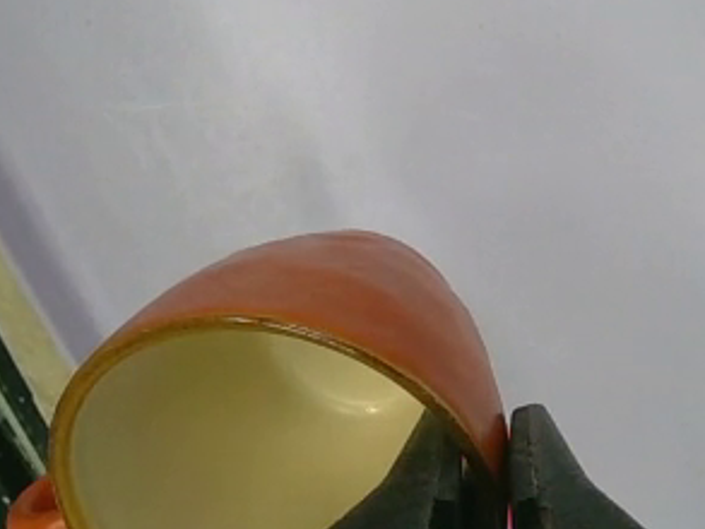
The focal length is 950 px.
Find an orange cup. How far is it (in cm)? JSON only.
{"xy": [241, 414], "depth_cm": 16.4}
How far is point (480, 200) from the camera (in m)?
0.238
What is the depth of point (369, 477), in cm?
17.4
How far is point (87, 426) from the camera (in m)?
0.133
